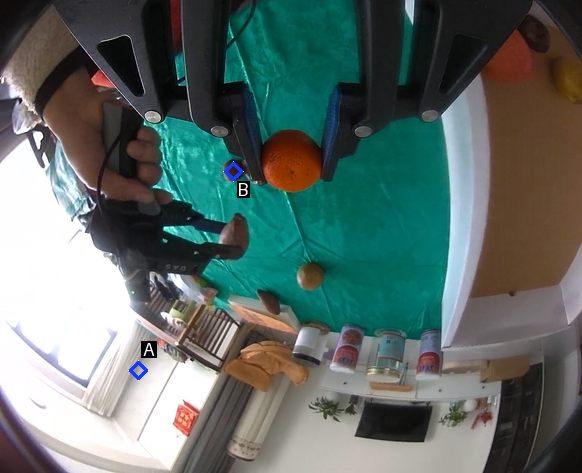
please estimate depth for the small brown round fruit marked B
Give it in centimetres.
29.1 cm
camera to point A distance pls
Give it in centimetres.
234.4 cm
